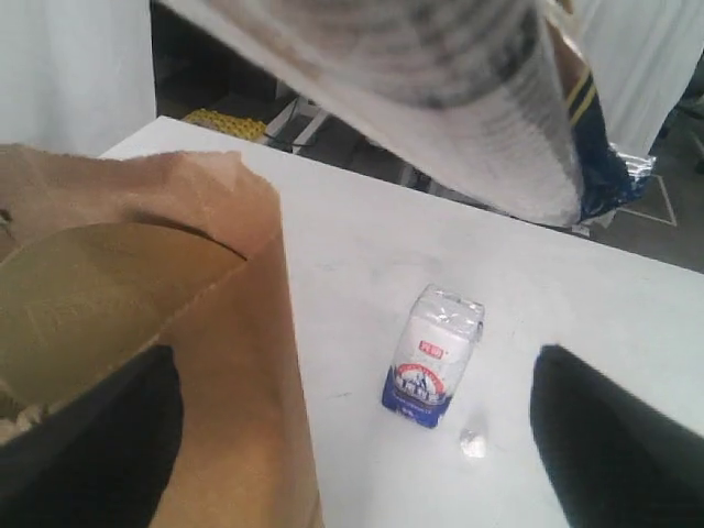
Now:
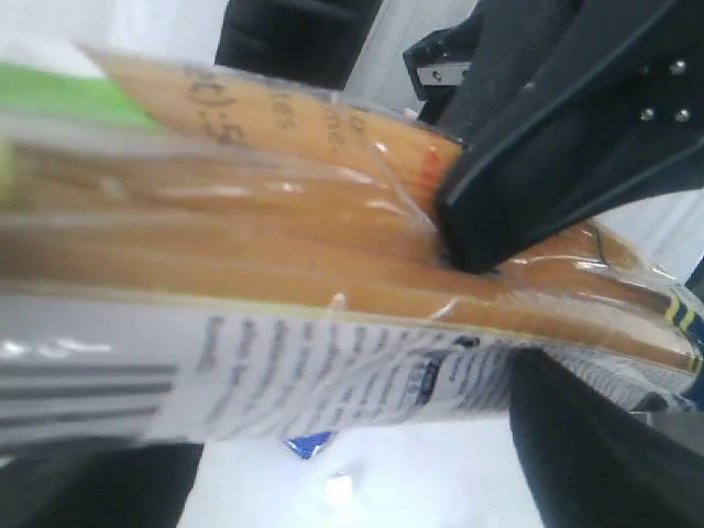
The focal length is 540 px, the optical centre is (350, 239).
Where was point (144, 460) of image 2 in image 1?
on the gripper
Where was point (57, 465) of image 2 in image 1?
on the gripper
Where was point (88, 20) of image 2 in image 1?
[22, 23]
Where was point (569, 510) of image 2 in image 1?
on the gripper
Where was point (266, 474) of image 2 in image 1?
[403, 458]
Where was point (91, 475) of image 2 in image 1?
on the gripper
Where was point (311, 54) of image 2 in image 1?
out of view
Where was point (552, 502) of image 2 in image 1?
on the gripper
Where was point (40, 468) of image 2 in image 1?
on the gripper
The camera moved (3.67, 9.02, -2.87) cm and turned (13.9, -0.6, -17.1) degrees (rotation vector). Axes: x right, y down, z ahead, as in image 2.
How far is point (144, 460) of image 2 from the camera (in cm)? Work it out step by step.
In image 1: it moves with the camera, so can't triangulate
Estimated depth ≈ 9.0 cm
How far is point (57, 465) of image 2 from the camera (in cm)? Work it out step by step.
In image 1: it moves with the camera, so can't triangulate
Estimated depth ≈ 7.4 cm
